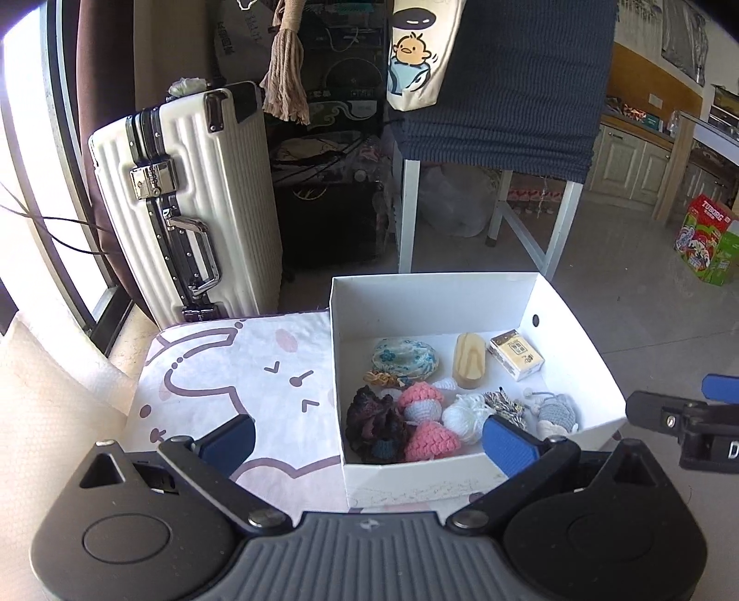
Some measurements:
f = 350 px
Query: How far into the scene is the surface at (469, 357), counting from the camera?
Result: about 47.6 cm
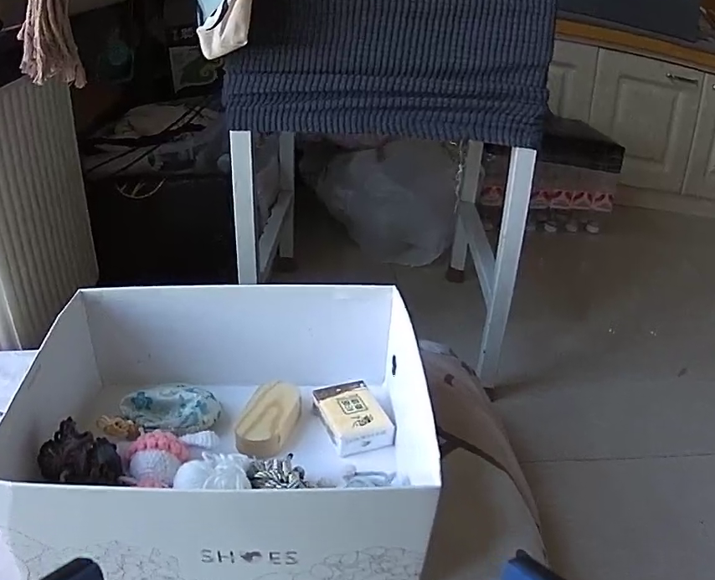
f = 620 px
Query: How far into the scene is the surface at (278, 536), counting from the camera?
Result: about 37.2 cm
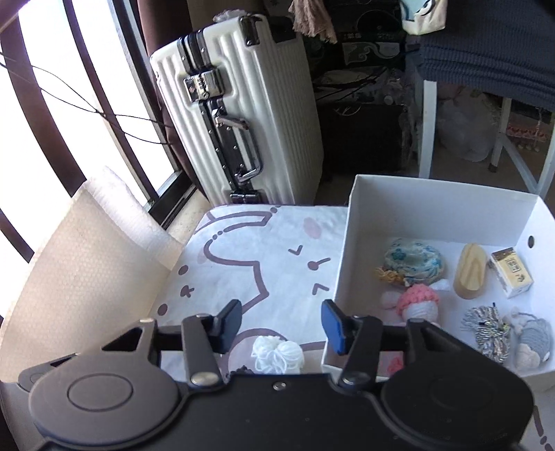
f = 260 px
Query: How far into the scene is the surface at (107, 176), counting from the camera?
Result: about 35.7 cm
